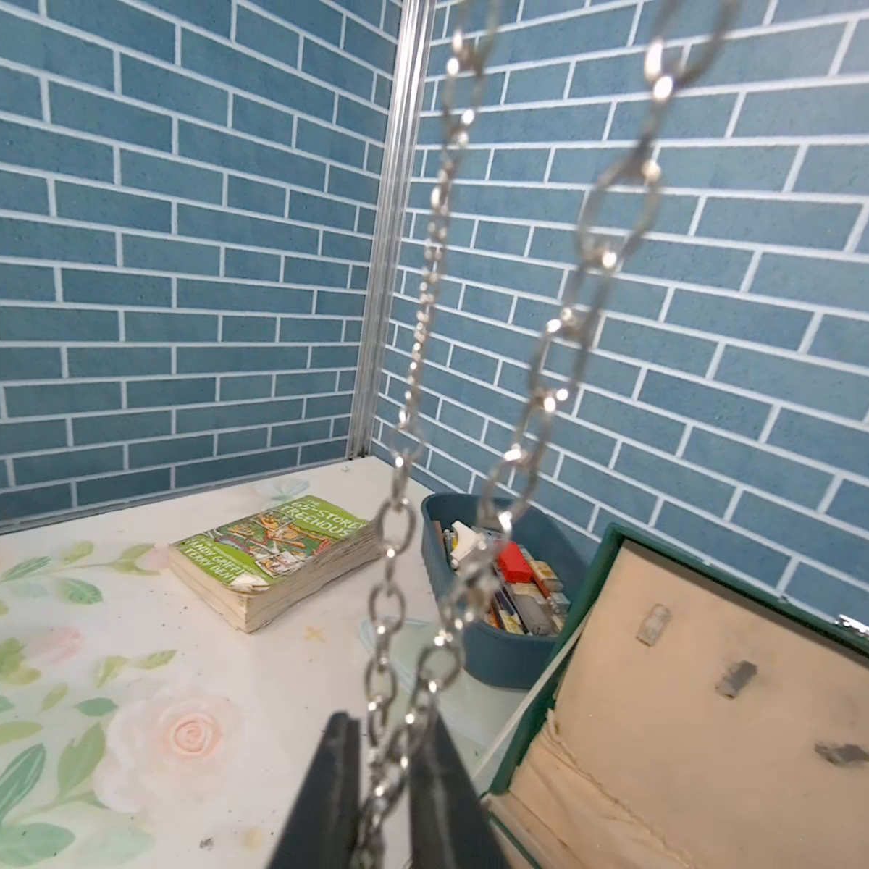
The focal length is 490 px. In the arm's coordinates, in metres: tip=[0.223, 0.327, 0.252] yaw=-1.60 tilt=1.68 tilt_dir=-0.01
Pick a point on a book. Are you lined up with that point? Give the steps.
Book: at (279, 557)
Spot straight below the gripper: below the image
Gap right in the image ≈ -0.073 m
Gap up in the image ≈ 0.363 m
Image right, in the arm's axes = (cos(yaw), sin(yaw)) = (cos(-1.60), sin(-1.60)) = (-0.029, -1.000)
Image up, in the arm's axes = (-sin(yaw), cos(yaw)) = (1.000, -0.029)
Move = gap right × image right + gap up × image up = -0.073 × (-0.029, -1.000) + 0.363 × (1.000, -0.029) = (0.365, 0.062) m
Goal = tip + move = (0.223, 0.327) + (0.365, 0.062) = (0.588, 0.389) m
Length of the move = √(0.365² + 0.062²) = 0.370 m
Lined up (within 0.02 m)? 0.370 ≥ 0.02, so no
